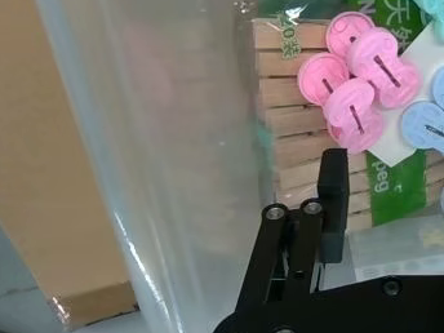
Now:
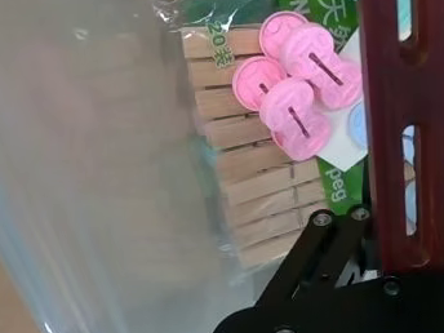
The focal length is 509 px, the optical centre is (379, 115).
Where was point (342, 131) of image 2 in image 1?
[393, 128]
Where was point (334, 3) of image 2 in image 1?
[399, 5]
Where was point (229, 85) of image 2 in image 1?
[292, 77]
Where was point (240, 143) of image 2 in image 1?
[297, 132]
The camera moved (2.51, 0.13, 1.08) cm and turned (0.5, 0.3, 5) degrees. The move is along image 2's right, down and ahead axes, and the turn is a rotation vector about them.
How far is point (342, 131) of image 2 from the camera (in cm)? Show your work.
Same point in image 1: (393, 128)
Lens distortion: small
Without the rotation = (393, 128) rotated by (-0.5, -0.3, -5) degrees = (392, 131)
Disparity in x = 392 - 342 = 50 px
Pixels from centre = 392 - 379 = 13 px
Depth = (focal length * move right - pixels from centre * move ahead) / disparity = (509 * 2.51 - 13 * 1.08) / 50 = (1277.59 - 14.04) / 50 = 1263.55 / 50 = 25.3 cm
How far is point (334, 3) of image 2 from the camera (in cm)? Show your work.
Same point in image 1: (399, 5)
Lens distortion: small
Without the rotation = (399, 5) rotated by (-0.5, -0.3, -5) degrees = (387, 8)
Disparity in x = 387 - 334 = 53 px
Pixels from centre = 387 - 379 = 8 px
Depth = (focal length * move right - pixels from centre * move ahead) / disparity = (509 * 2.51 - 8 * 1.08) / 53 = (1277.59 - 8.64) / 53 = 1268.95 / 53 = 23.9 cm
